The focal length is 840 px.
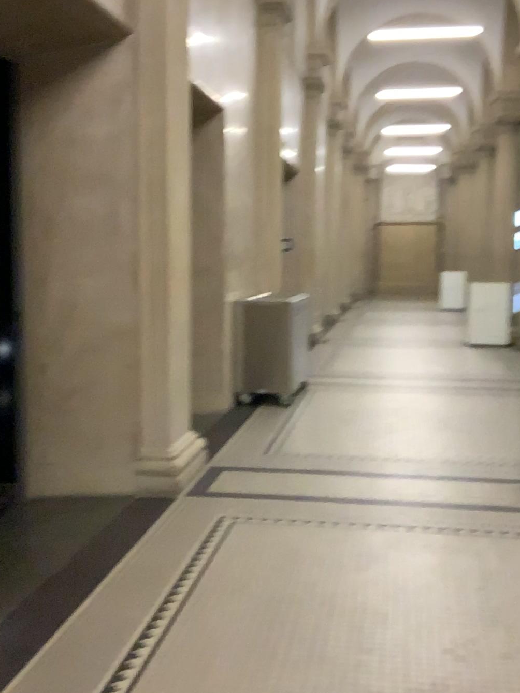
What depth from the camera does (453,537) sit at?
436 cm

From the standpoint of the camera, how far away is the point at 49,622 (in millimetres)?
3387

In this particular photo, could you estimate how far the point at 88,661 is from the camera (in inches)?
121

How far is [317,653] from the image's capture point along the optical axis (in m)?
3.10

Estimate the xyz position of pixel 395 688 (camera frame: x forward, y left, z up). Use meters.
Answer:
(2.84, -0.46, -1.15)

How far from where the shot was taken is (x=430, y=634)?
324 centimetres

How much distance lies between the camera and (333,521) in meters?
4.60

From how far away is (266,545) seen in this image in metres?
4.24

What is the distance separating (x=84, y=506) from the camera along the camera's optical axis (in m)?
4.94

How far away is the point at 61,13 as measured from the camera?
13.8 ft

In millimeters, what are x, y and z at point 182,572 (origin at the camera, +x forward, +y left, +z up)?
(3885, 357, -1037)
